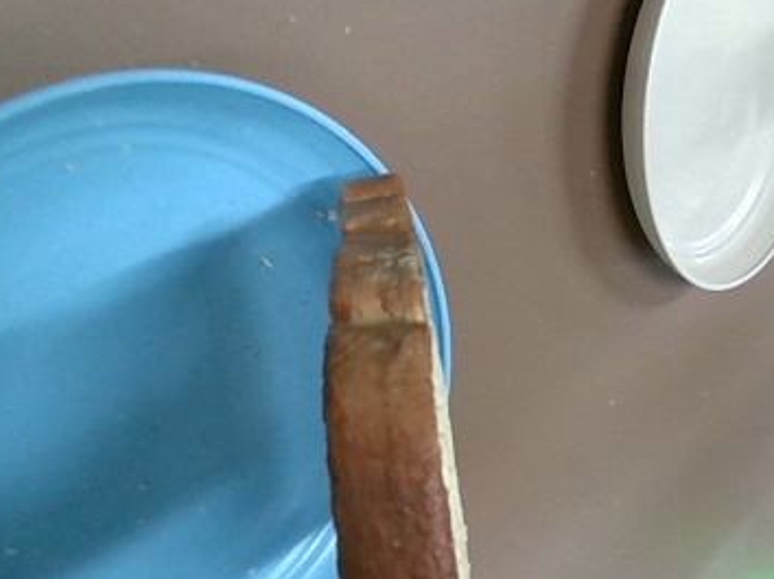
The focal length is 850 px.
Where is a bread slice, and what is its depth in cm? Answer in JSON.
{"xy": [396, 510], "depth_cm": 13.6}
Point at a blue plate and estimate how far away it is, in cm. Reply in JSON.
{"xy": [53, 549], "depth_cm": 22.9}
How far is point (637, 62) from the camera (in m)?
0.368
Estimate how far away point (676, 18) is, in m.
0.395
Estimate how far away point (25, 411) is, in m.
0.216
